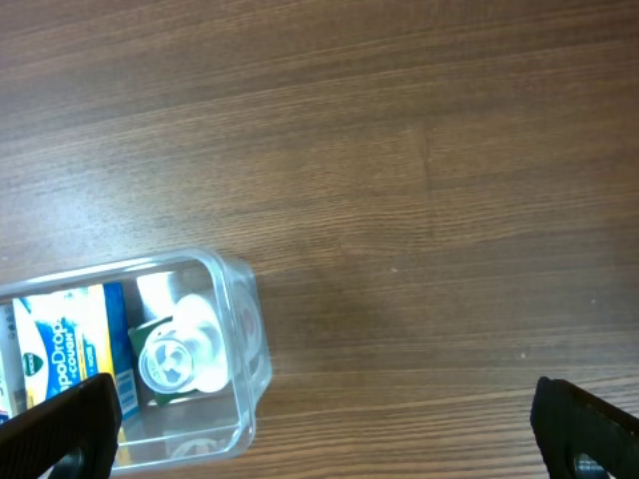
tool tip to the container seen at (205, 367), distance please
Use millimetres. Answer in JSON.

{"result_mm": 264}

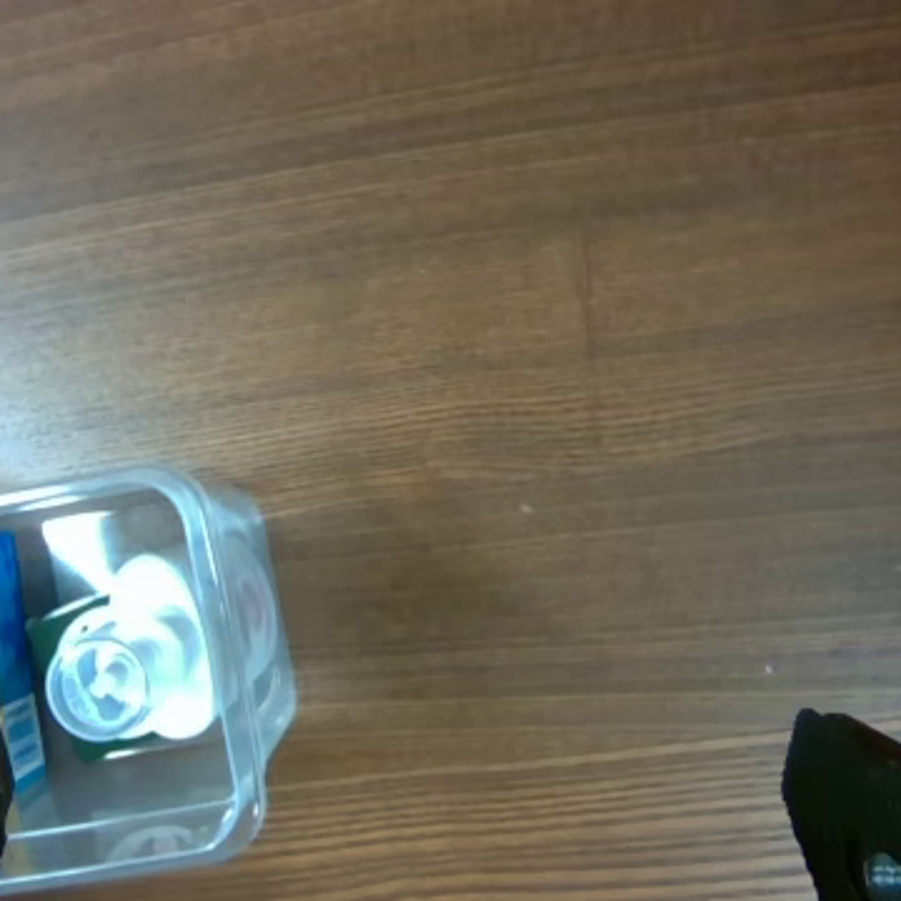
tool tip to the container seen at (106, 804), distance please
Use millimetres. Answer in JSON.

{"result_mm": 332}

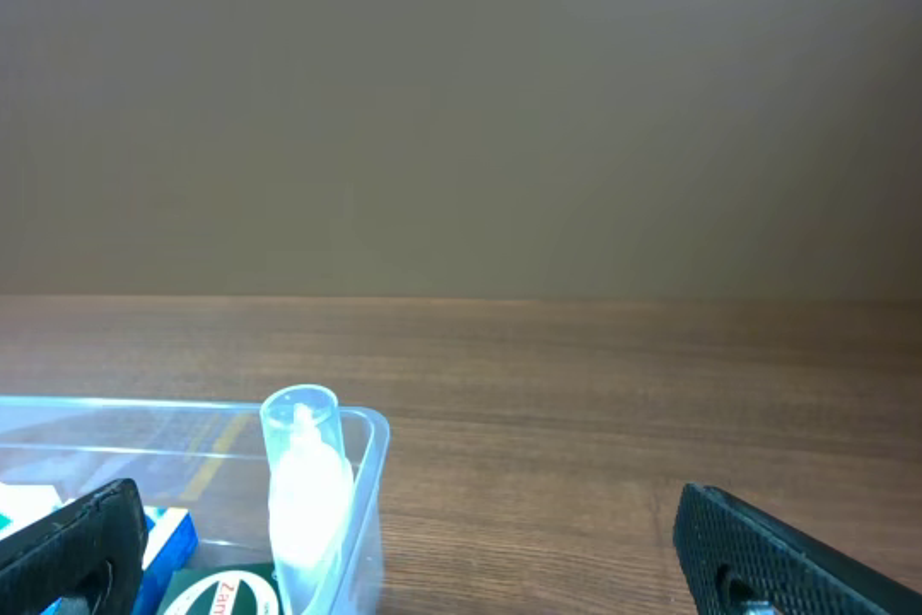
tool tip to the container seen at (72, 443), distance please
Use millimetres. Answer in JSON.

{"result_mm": 304}

